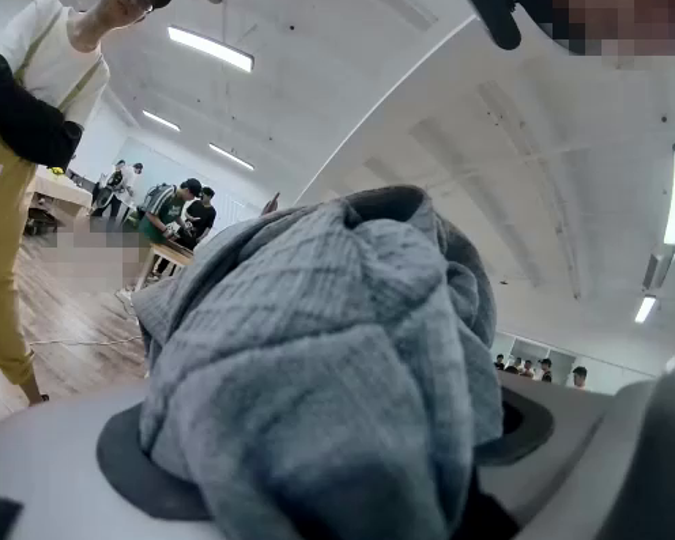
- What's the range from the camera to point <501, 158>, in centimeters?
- The camera is 199.0 centimeters from point <501, 158>.
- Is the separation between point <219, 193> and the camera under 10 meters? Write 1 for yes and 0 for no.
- 1
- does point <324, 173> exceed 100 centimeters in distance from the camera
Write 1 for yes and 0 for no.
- 1
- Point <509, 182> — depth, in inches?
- 88.6 inches, roughly.
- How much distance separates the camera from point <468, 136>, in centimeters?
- It's 200.5 centimeters away.
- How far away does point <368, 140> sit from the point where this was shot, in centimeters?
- That's 120.5 centimeters.
